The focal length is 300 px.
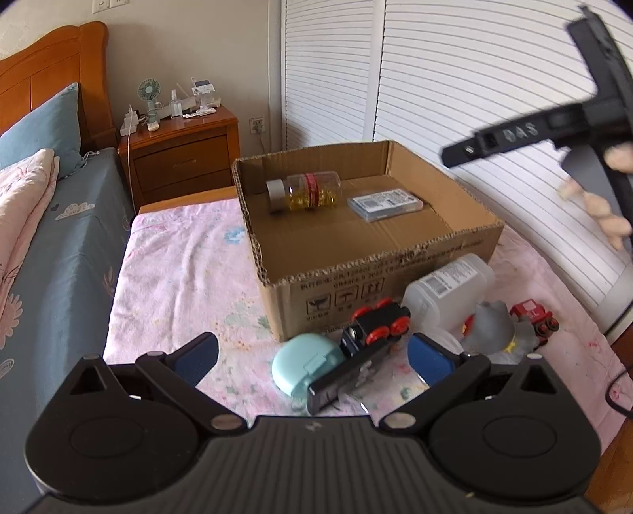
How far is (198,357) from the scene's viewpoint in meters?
0.116

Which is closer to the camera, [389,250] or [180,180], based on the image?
[389,250]

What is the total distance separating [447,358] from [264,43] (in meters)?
1.547

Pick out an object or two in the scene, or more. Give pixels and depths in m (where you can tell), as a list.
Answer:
- red toy (534, 316): 0.233 m
- light blue round case (305, 366): 0.215 m
- flat clear plastic case (386, 203)
- black toy train (376, 324): 0.215 m
- white plastic bottle (447, 289): 0.218 m
- open cardboard box (376, 273): 0.229 m

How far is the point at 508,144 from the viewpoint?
0.134m

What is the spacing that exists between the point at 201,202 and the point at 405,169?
31.3 centimetres

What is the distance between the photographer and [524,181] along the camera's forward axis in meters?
0.442

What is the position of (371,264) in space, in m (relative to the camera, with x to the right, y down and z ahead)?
(0.044, -0.001, 0.220)

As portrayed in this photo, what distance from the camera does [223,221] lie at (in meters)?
0.382

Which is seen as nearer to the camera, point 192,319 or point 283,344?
point 283,344

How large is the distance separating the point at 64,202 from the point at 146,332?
70.4 cm

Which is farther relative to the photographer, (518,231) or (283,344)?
(518,231)

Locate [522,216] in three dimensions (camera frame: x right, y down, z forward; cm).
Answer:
(41.2, -9.7, 47.0)

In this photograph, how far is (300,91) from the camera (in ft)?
3.776

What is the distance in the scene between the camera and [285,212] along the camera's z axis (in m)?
0.371

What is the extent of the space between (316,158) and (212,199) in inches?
6.66

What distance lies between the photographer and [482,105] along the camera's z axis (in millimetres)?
457

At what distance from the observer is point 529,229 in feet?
1.518
